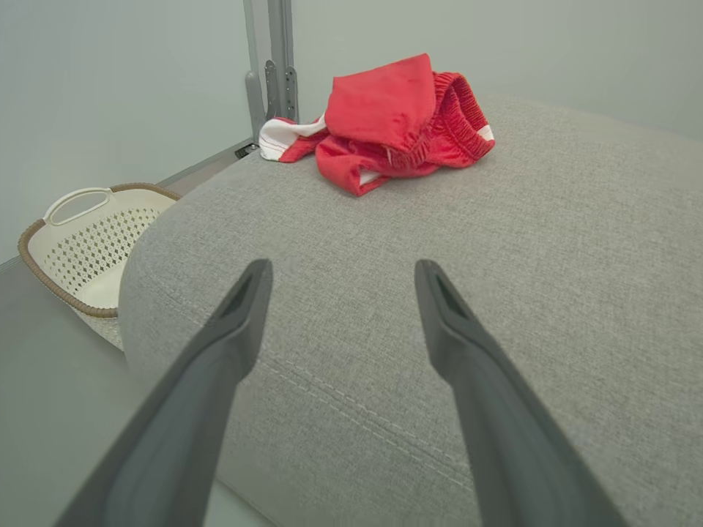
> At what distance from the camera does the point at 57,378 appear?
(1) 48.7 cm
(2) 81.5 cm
1
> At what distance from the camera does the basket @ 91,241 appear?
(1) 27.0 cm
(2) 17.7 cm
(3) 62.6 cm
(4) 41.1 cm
3
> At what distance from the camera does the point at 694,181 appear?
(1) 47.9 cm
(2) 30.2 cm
2
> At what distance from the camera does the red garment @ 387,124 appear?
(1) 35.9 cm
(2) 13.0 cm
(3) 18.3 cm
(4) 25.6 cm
4
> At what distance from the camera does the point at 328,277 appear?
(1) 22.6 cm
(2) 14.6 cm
1
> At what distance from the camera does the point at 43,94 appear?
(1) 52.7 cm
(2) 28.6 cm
1
